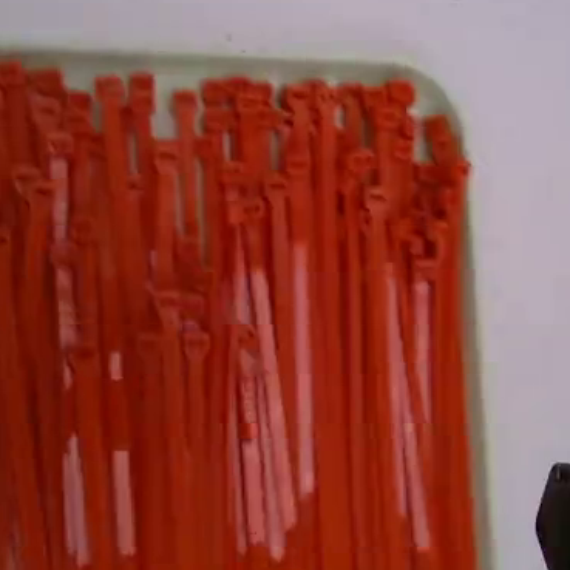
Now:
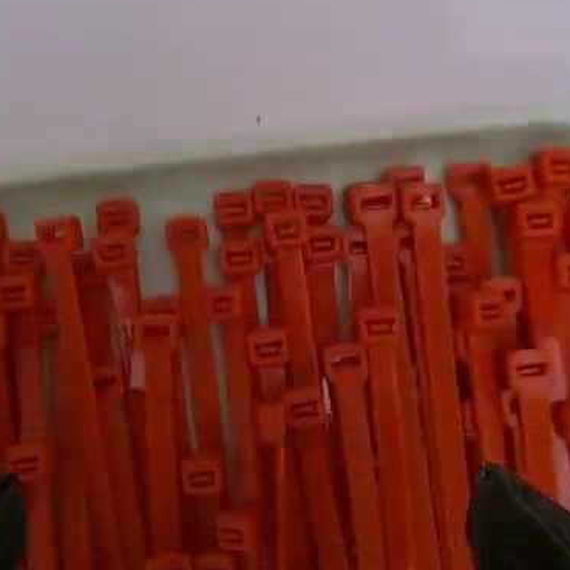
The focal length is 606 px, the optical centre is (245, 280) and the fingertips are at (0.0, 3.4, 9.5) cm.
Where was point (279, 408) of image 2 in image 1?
[237, 207]
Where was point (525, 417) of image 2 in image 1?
[372, 225]
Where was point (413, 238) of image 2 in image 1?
[319, 120]
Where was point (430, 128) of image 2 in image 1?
[332, 57]
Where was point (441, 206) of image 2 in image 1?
[335, 103]
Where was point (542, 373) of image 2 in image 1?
[383, 201]
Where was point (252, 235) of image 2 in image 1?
[224, 108]
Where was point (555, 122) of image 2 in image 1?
[400, 65]
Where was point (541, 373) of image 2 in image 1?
[382, 200]
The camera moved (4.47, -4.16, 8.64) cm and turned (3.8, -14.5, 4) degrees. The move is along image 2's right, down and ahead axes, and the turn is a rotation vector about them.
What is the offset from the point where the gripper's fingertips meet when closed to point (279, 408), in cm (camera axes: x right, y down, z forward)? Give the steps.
Same point in image 1: (237, 207)
Lens distortion: small
With the camera's turn undone = (237, 207) rotated by (-3.8, 14.5, -4) degrees = (389, 241)
Disparity in y = 241 - 408 = -167 px
Pixels from centre = 241 - 280 = -39 px
Depth = (focal length × move down - pixels from centre × move ahead) / disparity = (606 × (-4.16) - (-39) × 8.64) / (-167) = (-2520.96 - (-336.96)) / (-167) = -2184 / (-167) = 13.1 cm
Right of the camera = (x - centre x) × depth / focal length = (279 - 245) × 13.1 / 606 = 0.7 cm
Down from the camera = (y - centre y) × depth / focal length = (408 - 280) × 13.1 / 606 = 2.8 cm
From the fingertips = (right, down, depth) - fingertips = (0.7, 2.8, 13.1) - (0.0, 3.4, 9.5) = (0.7, -0.6, 3.6) cm
Between the fingers? no
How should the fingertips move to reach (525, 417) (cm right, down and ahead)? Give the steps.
Same point in image 1: (372, 225)
Lens distortion: small
With the camera's turn undone = (372, 225) rotated by (-3.8, 14.5, -4) degrees = (541, 247)
Disparity in y = 247 - 417 = -170 px
Pixels from centre = 247 - 280 = -33 px
Depth = (focal length × move down - pixels from centre × move ahead) / disparity = (606 × (-4.16) - (-33) × 8.64) / (-170) = (-2520.96 - (-285.12)) / (-170) = -2235.84 / (-170) = 13.2 cm
Right of the camera = (x - centre x) × depth / focal length = (525 - 245) × 13.2 / 606 = 6.1 cm
Down from the camera = (y - centre y) × depth / focal length = (417 - 280) × 13.2 / 606 = 3.0 cm
From the fingertips = (right, down, depth) - fingertips = (6.1, 3.0, 13.2) - (0.0, 3.4, 9.5) = (6.1, -0.4, 3.7) cm
Between the fingers? no
